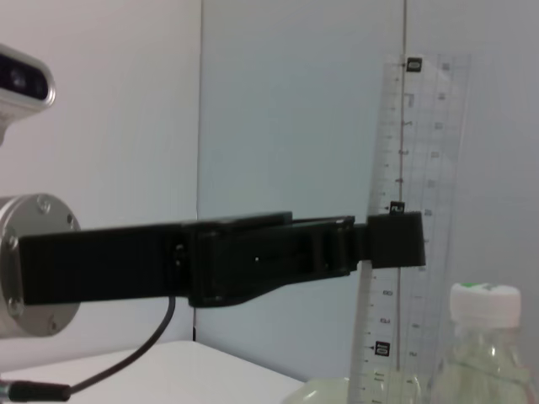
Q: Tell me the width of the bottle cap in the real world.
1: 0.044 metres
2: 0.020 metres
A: 2
